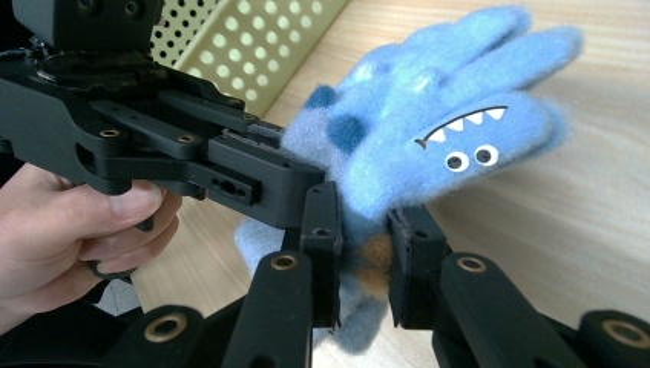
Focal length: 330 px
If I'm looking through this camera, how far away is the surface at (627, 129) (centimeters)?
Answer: 13.5 centimeters
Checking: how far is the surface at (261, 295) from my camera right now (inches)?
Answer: 2.2 inches
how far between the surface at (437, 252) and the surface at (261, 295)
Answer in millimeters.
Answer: 37 millimeters
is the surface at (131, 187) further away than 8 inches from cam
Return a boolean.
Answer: False
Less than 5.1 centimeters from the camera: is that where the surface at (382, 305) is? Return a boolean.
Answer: False
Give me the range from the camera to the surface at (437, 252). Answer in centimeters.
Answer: 6.9 centimeters
